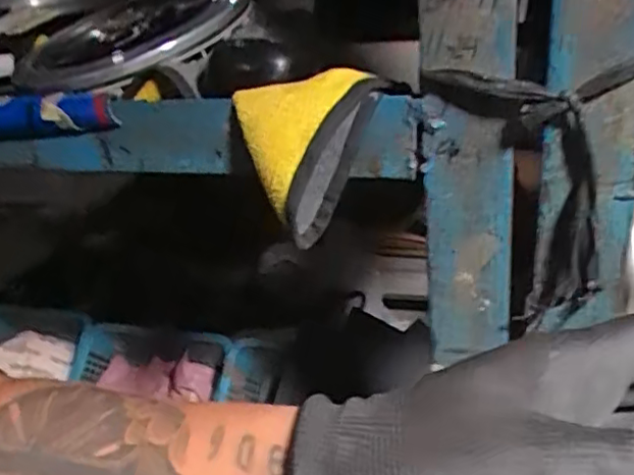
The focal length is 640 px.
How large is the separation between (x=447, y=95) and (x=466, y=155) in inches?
1.26

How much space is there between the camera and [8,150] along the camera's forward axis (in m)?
0.42

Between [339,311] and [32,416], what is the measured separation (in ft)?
2.97

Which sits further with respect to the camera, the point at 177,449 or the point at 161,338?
the point at 161,338

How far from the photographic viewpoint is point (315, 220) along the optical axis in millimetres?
349

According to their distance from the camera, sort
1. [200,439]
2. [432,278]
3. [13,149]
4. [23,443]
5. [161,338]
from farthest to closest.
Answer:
[161,338], [13,149], [432,278], [23,443], [200,439]

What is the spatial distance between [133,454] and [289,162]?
0.15 m

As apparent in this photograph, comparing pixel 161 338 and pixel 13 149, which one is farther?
pixel 161 338

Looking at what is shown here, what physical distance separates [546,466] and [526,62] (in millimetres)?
252

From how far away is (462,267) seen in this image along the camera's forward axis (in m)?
0.36

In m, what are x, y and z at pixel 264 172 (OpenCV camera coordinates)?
(-0.028, -0.034, 0.340)

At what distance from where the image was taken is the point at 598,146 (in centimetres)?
29.8

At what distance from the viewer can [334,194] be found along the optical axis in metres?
0.34

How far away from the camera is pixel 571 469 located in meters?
0.18

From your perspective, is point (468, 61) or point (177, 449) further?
point (468, 61)

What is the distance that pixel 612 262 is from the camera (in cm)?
32.2

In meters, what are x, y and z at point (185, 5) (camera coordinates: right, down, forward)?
(-0.129, -0.226, 0.622)

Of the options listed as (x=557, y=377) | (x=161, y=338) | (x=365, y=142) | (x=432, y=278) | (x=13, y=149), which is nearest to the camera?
(x=557, y=377)

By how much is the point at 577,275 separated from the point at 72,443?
0.26 meters

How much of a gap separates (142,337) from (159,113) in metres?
0.58

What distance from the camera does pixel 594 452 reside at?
0.590 feet

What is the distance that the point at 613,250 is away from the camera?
0.32 m

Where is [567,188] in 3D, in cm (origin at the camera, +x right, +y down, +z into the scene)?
(12.4, -2.4, 31.6)
